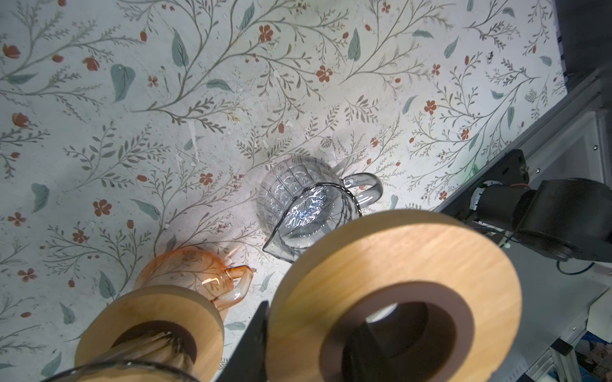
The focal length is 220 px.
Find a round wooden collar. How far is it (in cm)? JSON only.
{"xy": [400, 256], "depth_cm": 6.9}
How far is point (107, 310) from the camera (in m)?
0.153
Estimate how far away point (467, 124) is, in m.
0.328
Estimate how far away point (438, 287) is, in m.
0.074
